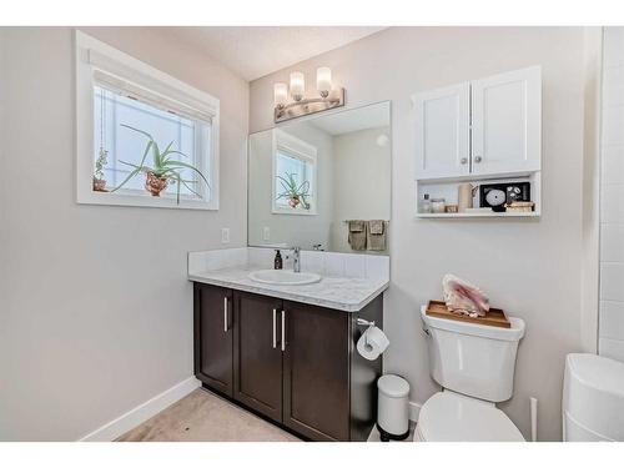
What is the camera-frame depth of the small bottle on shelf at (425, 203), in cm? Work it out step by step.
Edges: (425, 193), (425, 213)
Real span across the view ≈ 11.6 cm
Apparent span = 213 - 193 = 20 px
Focal length ≈ 270 px
Depth = focal length · real span / apparent span = 270 · 11.6 / 20 = 156.6 cm
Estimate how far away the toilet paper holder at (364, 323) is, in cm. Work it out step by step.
Edges: (355, 320), (374, 325)
Real span across the view ≈ 9.5 cm
Apparent span = √((374 - 355)² + (325 - 320)²) = 20 px
Depth = focal length · real span / apparent span = 270 · 9.5 / 20 = 128.2 cm
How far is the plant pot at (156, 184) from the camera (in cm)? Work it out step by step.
Edges: (154, 172), (154, 196)
Real span across the view ≈ 15.0 cm
Apparent span = 196 - 172 = 24 px
Depth = focal length · real span / apparent span = 270 · 15.0 / 24 = 168.8 cm
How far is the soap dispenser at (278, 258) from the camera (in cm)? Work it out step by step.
Edges: (278, 249), (278, 269)
Real span across the view ≈ 15.4 cm
Apparent span = 269 - 249 = 20 px
Depth = focal length · real span / apparent span = 270 · 15.4 / 20 = 207.9 cm
